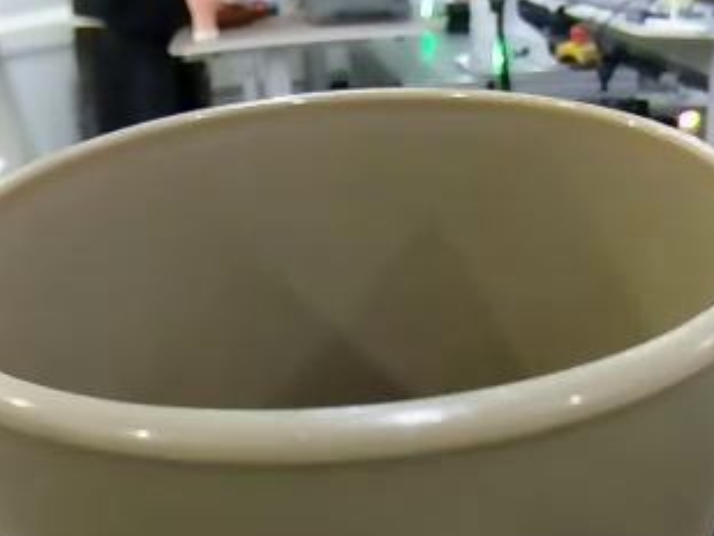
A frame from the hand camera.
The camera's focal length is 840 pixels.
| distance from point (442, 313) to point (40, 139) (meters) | 3.61 |
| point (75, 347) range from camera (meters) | 0.10 |
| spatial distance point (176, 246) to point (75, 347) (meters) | 0.02 |
